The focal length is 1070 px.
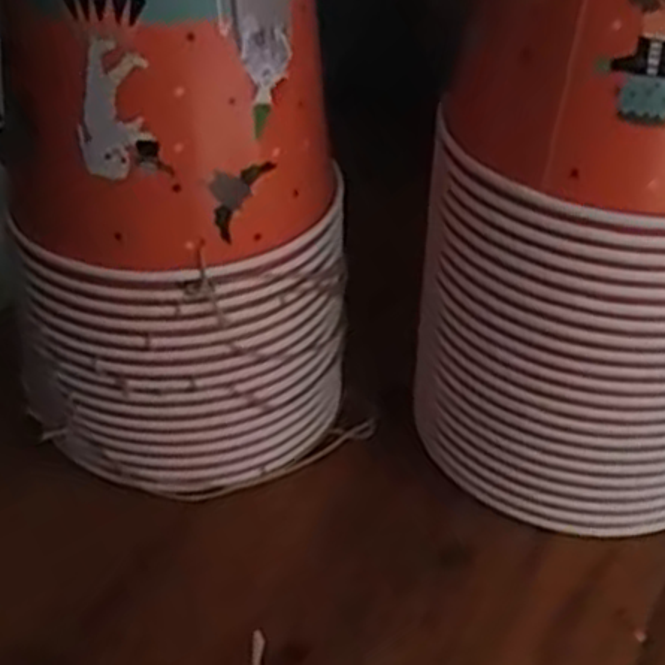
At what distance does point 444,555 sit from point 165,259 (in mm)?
186

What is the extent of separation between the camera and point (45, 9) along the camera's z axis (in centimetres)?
40.1

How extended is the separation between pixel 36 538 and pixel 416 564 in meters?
0.173

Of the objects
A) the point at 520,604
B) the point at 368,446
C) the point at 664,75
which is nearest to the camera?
the point at 664,75

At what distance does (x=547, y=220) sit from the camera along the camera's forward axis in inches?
16.66

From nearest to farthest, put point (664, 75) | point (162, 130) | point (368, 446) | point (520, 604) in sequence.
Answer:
point (664, 75) < point (162, 130) < point (520, 604) < point (368, 446)

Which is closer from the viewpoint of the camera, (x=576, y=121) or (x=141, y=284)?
(x=576, y=121)

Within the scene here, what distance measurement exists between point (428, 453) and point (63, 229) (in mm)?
211

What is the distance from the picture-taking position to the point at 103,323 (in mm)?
469

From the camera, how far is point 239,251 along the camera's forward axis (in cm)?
45.4

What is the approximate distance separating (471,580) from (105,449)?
18.2 centimetres

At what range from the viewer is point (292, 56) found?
432mm

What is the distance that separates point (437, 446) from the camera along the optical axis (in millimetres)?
537

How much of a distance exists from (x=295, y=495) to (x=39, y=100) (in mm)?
218

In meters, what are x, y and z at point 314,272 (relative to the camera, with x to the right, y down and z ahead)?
(-0.008, -0.028, 0.493)

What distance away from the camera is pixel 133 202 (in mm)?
434

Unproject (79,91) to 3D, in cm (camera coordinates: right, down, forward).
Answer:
(-9.8, -9.4, 41.1)

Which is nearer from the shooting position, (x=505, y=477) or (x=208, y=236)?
(x=208, y=236)

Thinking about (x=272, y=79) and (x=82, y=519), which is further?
(x=82, y=519)

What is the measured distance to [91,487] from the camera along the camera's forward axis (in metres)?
0.518

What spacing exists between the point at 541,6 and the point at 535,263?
10.4cm

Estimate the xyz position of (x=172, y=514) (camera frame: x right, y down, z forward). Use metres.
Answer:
(-0.075, 0.085, 0.505)

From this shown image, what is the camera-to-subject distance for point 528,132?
0.412 metres
